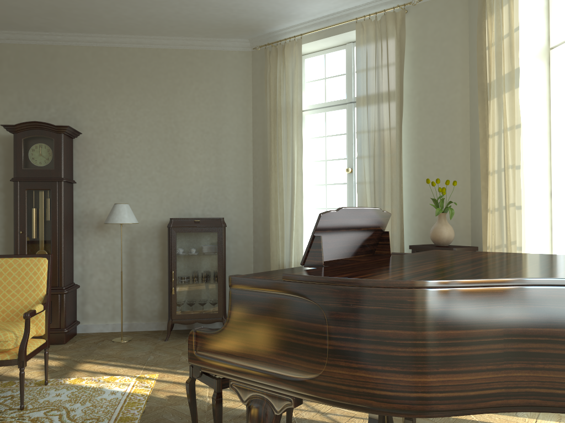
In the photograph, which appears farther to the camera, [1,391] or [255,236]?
[255,236]

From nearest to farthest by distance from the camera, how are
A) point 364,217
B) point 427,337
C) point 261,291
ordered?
point 427,337, point 261,291, point 364,217

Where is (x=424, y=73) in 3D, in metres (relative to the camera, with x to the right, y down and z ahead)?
(1.39, -1.36, 4.80)

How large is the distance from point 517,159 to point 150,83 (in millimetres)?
4354

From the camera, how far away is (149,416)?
3418 mm

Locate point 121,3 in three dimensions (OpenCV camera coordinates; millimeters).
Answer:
(-1657, -2144, 5023)

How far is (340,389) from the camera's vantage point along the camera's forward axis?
168 centimetres

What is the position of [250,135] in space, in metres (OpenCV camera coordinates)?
(-0.40, -0.97, 6.19)

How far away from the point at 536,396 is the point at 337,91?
463cm

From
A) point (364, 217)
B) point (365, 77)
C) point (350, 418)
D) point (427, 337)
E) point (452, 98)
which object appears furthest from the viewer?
point (365, 77)

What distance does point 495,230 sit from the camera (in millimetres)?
3758

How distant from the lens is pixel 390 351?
161cm

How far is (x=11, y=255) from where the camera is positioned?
4.09 meters

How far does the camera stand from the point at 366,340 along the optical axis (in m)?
1.63

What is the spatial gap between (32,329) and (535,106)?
4.35 m

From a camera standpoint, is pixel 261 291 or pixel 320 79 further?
pixel 320 79

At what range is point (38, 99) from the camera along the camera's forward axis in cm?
589

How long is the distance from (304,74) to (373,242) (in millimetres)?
3829

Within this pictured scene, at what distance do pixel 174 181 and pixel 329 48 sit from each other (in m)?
2.48

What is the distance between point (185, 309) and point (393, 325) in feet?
14.0

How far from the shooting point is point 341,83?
575 centimetres

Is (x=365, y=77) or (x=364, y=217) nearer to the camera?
(x=364, y=217)

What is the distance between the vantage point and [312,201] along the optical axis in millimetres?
6008
